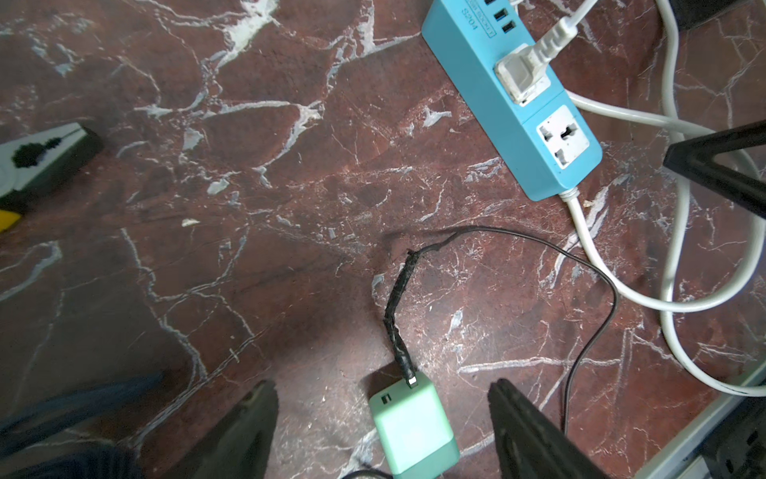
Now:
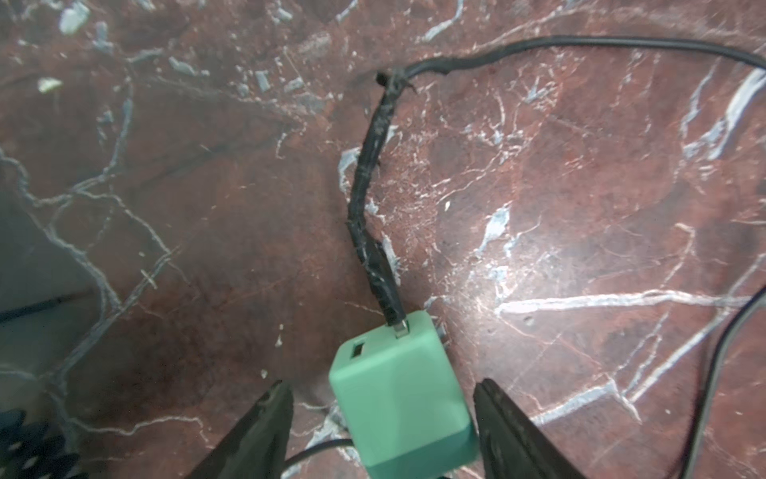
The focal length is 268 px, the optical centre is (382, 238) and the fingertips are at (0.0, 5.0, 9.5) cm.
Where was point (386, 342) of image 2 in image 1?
[404, 392]
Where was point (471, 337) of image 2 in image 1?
[444, 389]
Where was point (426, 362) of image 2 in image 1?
[429, 403]
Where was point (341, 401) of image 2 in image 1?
[378, 432]
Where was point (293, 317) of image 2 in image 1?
[335, 381]
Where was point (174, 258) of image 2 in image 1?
[256, 340]
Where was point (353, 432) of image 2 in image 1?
[385, 452]
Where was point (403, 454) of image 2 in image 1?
[416, 463]
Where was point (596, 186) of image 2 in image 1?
[503, 300]
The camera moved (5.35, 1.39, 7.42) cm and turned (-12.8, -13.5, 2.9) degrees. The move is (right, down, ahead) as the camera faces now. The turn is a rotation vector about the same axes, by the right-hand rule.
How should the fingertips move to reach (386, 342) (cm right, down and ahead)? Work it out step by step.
In image 1: (404, 392)
Lens distortion: small
Without the rotation = (404, 392) rotated by (12.8, 13.5, -2.9) degrees = (471, 323)
Disparity in x = 471 - 386 = 85 px
Pixels from centre = 471 - 382 = 89 px
Depth = (focal length * move right - pixels from centre * move ahead) / disparity = (268 * 5.35 - 89 * 7.42) / 85 = (1433.8 - 660.38) / 85 = 773.42 / 85 = 9.1 cm
Right of the camera ≈ 0.1 cm
Down from the camera ≈ 3.3 cm
Offset = (right, down, depth) - fingertips = (0.1, 3.3, 9.1) - (0.0, 5.0, 9.5) = (0.1, -1.7, -0.4) cm
Would the fingertips close on that exact spot? maybe
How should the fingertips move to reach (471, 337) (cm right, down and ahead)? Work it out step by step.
In image 1: (444, 389)
Lens distortion: small
Without the rotation = (444, 389) rotated by (12.8, 13.5, -2.9) degrees = (512, 322)
Disparity in x = 512 - 471 = 41 px
Pixels from centre = 512 - 382 = 130 px
Depth = (focal length * move right - pixels from centre * move ahead) / disparity = (268 * 5.35 - 130 * 7.42) / 41 = (1433.8 - 964.6) / 41 = 469.2 / 41 = 11.4 cm
Right of the camera ≈ 3.7 cm
Down from the camera ≈ 3.9 cm
Offset = (right, down, depth) - fingertips = (3.7, 3.9, 11.4) - (0.0, 5.0, 9.5) = (3.7, -1.1, 1.9) cm
Would the fingertips close on that exact spot? no
